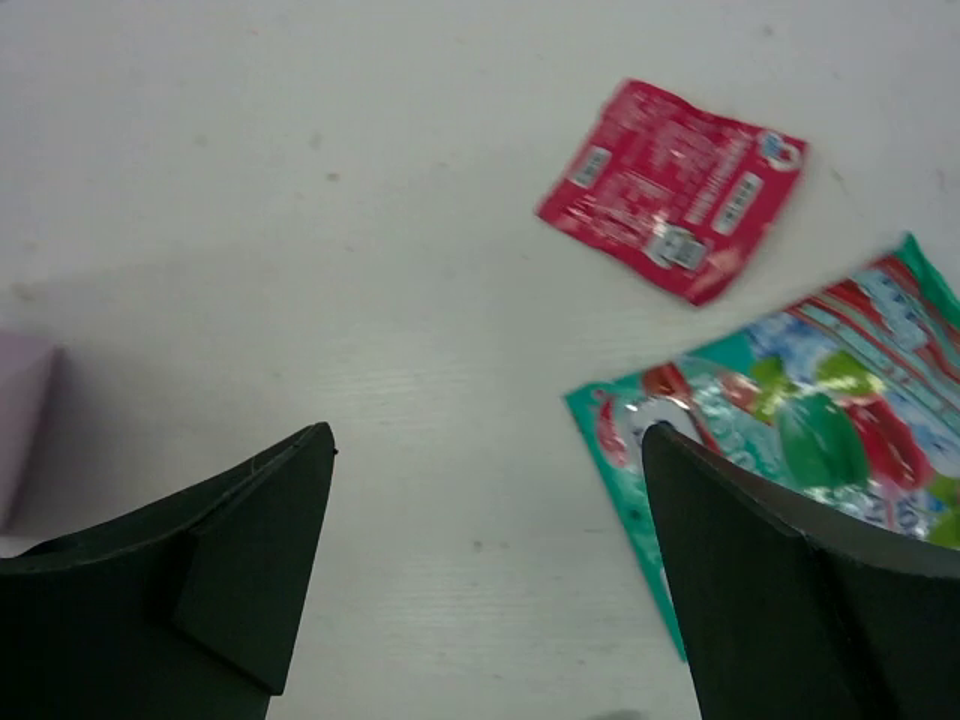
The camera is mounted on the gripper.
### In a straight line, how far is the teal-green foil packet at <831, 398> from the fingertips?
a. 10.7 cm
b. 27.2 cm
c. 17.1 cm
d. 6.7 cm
c

